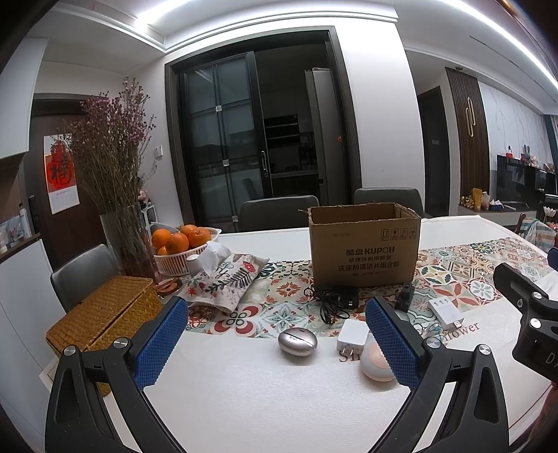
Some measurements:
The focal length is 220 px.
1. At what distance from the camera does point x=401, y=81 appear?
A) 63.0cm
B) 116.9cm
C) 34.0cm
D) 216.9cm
B) 116.9cm
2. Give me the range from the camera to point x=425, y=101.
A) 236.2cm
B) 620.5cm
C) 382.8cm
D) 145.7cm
A) 236.2cm
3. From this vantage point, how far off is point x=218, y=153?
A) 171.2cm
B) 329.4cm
A) 171.2cm
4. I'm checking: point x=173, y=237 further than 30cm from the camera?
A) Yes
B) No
A) Yes
